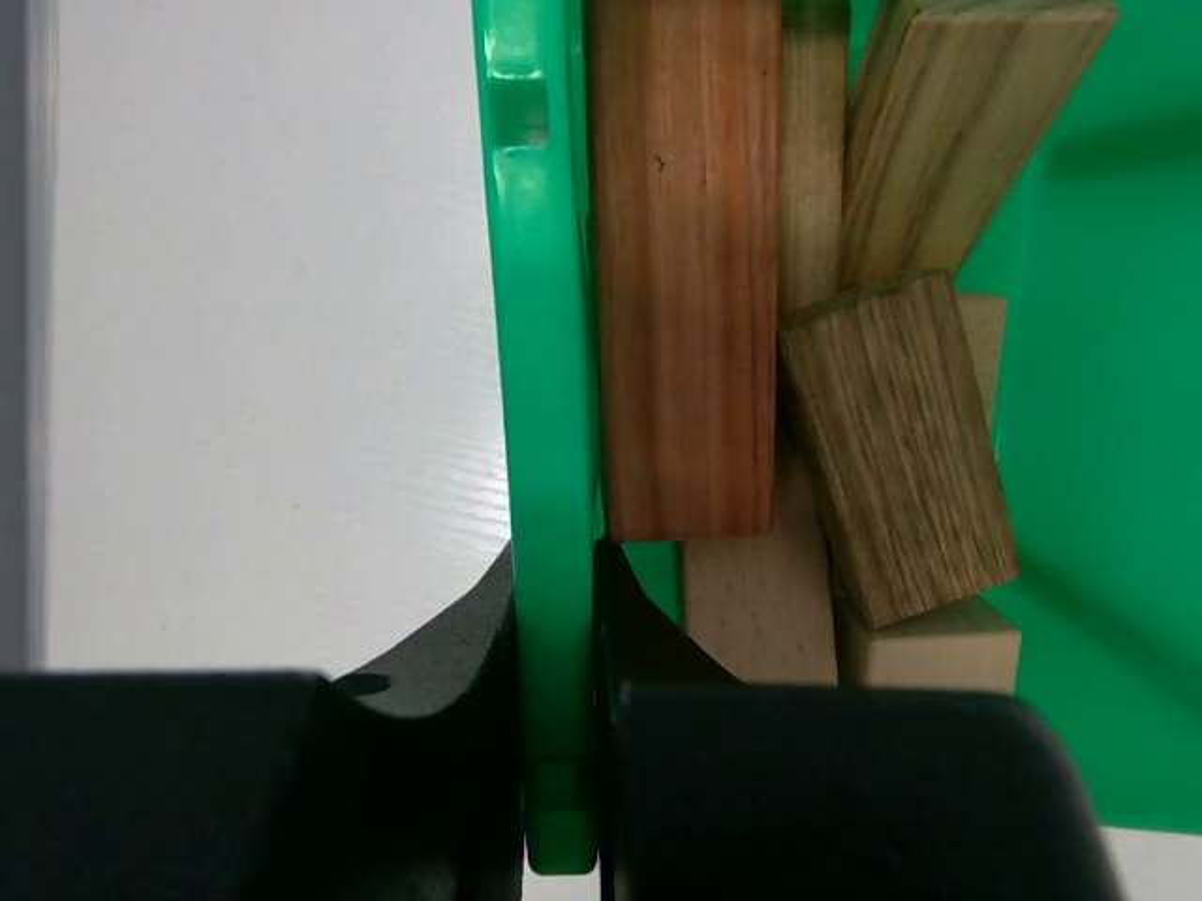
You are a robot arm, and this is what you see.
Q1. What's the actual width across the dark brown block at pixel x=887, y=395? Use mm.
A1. 32

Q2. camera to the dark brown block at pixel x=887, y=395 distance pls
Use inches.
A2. 4.9

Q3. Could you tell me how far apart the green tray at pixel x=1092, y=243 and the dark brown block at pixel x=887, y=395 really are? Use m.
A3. 0.072

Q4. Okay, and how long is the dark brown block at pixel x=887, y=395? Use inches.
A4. 2.3

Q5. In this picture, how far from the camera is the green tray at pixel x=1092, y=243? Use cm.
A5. 15.5

